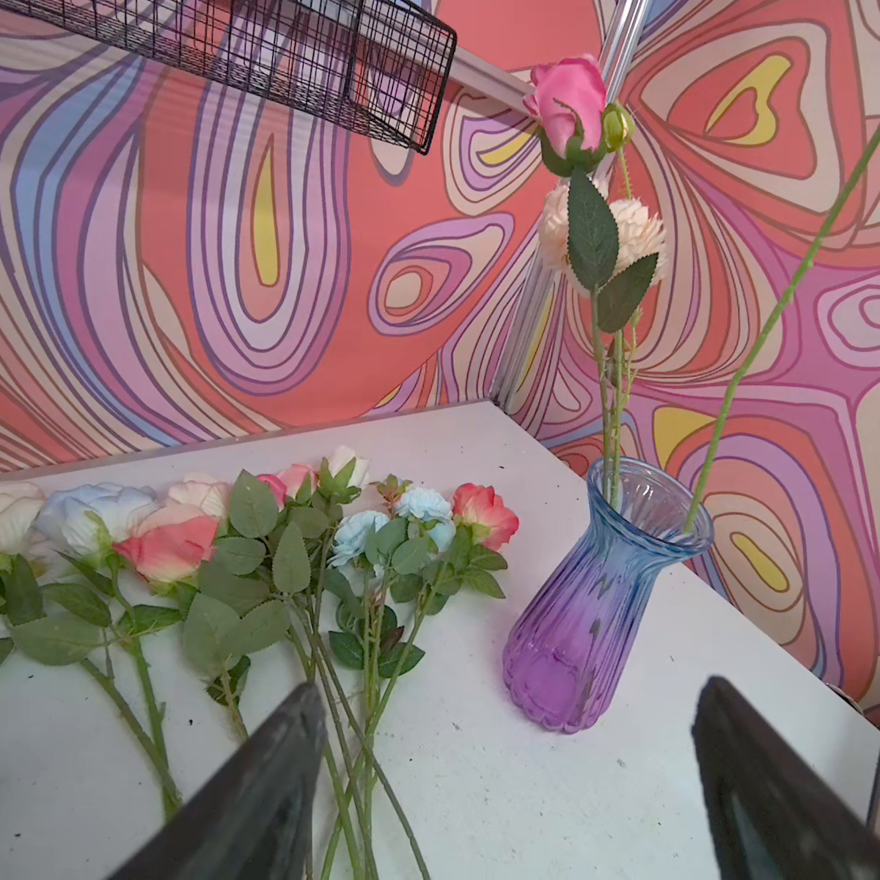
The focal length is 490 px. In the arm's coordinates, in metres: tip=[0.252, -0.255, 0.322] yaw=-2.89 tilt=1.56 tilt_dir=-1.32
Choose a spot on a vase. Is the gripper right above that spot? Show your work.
Vase: at (577, 628)
Spot straight below the gripper: below the picture
Error right in the picture ≈ 0.131 m
Error up in the picture ≈ 0.226 m
Picture right, in the arm's axes = (cos(yaw), sin(yaw)) = (cos(-2.89), sin(-2.89)) = (-0.969, -0.249)
Picture up, in the arm's axes = (-sin(yaw), cos(yaw)) = (0.249, -0.969)
Move = error right · picture right + error up · picture up = 0.131 · (-0.969, -0.249) + 0.226 · (0.249, -0.969) = (-0.071, -0.252) m
New position = tip + move = (0.252, -0.255) + (-0.071, -0.252) = (0.181, -0.507) m
Distance to move = √((-0.071)² + (-0.252)²) = 0.262 m
Lined up (within 0.02 m)? 0.262 ≥ 0.02, so no
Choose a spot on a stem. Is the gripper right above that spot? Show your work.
Stem: at (108, 686)
Spot straight below the gripper: below the picture
Error right in the picture ≈ -0.193 m
Error up in the picture ≈ 0.177 m
Picture right, in the arm's axes = (cos(yaw), sin(yaw)) = (cos(-2.89), sin(-2.89)) = (-0.969, -0.249)
Picture up, in the arm's axes = (-sin(yaw), cos(yaw)) = (0.249, -0.969)
Move = error right · picture right + error up · picture up = -0.193 · (-0.969, -0.249) + 0.177 · (0.249, -0.969) = (0.231, -0.123) m
New position = tip + move = (0.252, -0.255) + (0.231, -0.123) = (0.483, -0.378) m
Distance to move = √(0.231² + (-0.123)²) = 0.262 m
Lined up (within 0.02 m)? 0.262 ≥ 0.02, so no
